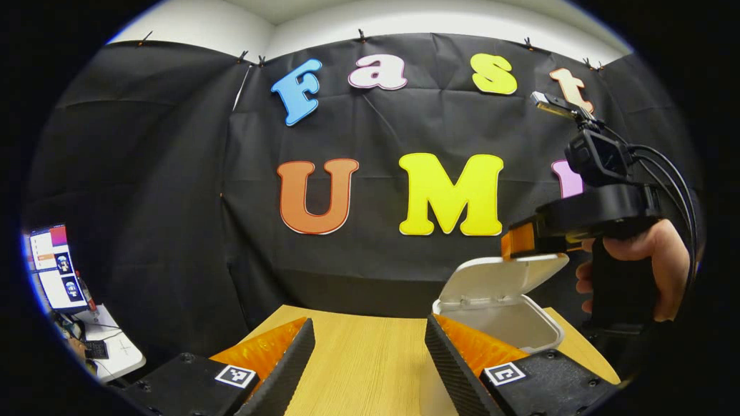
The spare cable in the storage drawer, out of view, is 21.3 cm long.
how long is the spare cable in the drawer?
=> The spare cable is 21.3 cm long.
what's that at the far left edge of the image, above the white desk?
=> It's a lit computer screen.
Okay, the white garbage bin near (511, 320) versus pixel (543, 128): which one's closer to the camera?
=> In this photo, of the white garbage bin near (511, 320) and pixel (543, 128), the one closer to the camera is the white garbage bin near (511, 320).
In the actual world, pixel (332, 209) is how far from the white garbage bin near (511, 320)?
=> Measured point to point, pixel (332, 209) and the white garbage bin near (511, 320) are 24.4 inches apart.
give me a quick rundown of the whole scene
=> A wooden table stands in front of a black cloth backdrop with colorful letters on it, and a white bin with its lid up is near the table's right side. Two gripper fingers with orange parts reach in from the bottom, and a hand on the right holds another black device with a camera and cables. A screen and a white desk show at the far left.
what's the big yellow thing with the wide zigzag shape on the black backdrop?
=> It's a large letter M.
